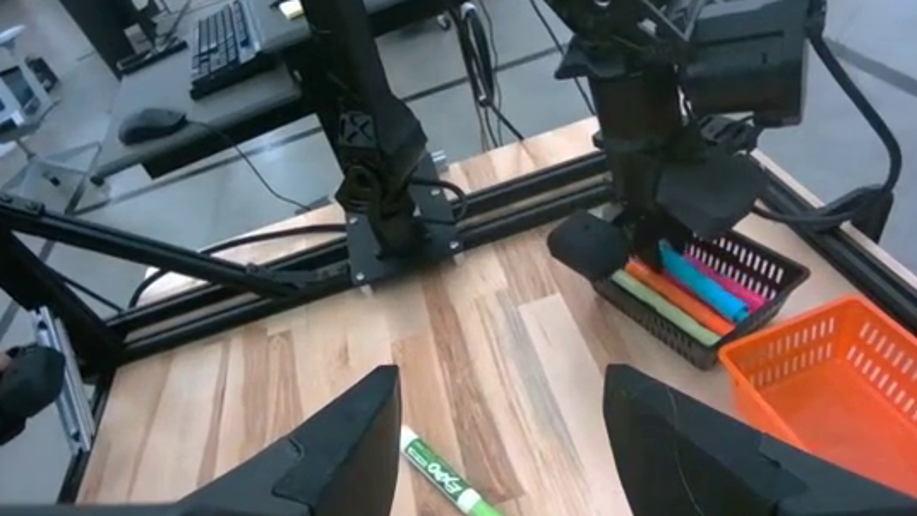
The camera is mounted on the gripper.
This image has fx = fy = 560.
The blue marker at (681, 270) - right of the hand or not?
(A) Yes
(B) No
-> (A)
how far forward must the claw go to be level with the blue marker at (681, 270)
(A) 37.0 centimeters
(B) 68.4 centimeters
(C) 126.3 centimeters
-> (A)
